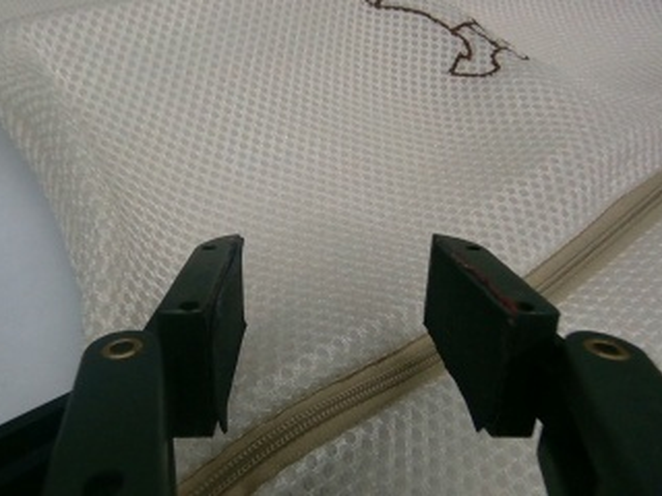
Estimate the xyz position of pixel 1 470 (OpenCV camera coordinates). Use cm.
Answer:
(-4.5, 3.1, 5.8)

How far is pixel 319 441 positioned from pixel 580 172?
145 millimetres

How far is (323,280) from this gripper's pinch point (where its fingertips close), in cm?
3.5

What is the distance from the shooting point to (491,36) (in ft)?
0.76

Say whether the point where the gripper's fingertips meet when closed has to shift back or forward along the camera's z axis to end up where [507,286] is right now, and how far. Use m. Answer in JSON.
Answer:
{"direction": "back", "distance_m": 0.032}

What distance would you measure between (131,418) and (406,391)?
0.255 ft

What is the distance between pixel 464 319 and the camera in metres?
0.09

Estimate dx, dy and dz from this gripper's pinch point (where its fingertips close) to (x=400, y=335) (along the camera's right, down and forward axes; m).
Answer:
(0.019, 0.017, 0.012)

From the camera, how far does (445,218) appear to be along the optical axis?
0.572 ft

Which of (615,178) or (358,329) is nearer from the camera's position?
(358,329)

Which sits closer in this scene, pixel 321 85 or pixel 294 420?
pixel 294 420

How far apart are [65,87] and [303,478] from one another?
0.17 meters

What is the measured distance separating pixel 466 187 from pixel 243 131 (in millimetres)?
93

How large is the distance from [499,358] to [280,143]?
5.33 inches

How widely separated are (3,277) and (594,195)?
0.21m

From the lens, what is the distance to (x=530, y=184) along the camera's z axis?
17.7 cm

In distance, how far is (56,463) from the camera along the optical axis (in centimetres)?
4.7

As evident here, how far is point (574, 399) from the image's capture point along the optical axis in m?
0.07

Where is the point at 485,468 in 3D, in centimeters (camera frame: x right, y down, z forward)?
(3.4, 4.9, 10.2)

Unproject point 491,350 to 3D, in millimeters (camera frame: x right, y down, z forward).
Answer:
(27, 18, 79)

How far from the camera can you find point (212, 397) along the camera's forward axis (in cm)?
7.5

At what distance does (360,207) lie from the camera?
0.18 meters

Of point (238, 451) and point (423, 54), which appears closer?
point (238, 451)

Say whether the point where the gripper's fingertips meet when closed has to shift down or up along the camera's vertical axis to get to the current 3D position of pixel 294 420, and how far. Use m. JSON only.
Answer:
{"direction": "down", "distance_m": 0.031}

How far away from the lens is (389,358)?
118 mm
